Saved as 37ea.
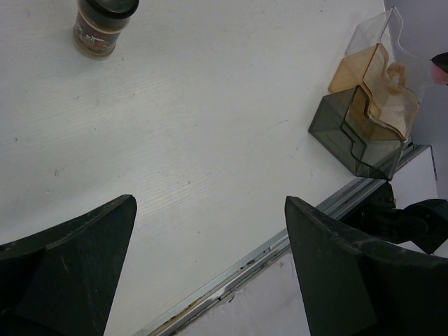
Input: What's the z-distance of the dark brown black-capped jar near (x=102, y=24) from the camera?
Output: Somewhere near 21 centimetres.
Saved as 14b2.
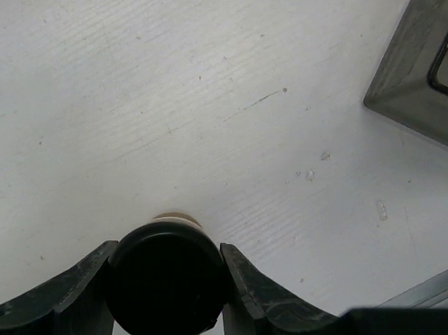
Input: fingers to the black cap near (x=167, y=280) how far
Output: Something like 3 centimetres.
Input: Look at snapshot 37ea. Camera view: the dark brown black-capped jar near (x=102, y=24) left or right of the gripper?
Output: Left for the dark brown black-capped jar near (x=102, y=24).
